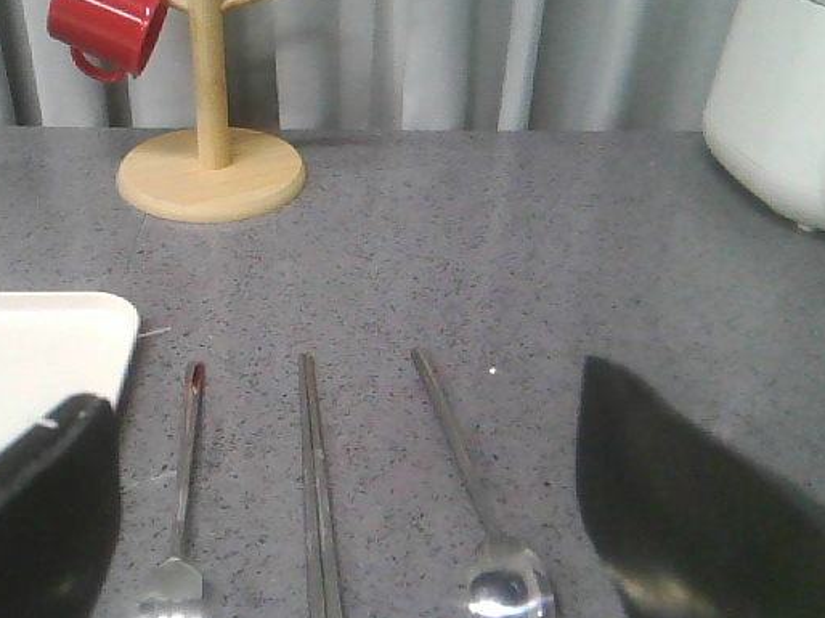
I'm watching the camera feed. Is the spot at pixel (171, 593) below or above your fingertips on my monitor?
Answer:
The spot at pixel (171, 593) appears below the fingertips in the image.
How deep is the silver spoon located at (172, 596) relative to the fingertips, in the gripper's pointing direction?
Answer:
Close to 6 inches.
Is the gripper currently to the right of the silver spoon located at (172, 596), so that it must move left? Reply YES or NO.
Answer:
YES
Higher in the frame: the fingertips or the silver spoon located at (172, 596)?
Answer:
The fingertips are higher in the frame.
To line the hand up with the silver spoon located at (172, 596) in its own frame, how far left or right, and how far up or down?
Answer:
Go 3 inches to the left and 7 inches down.
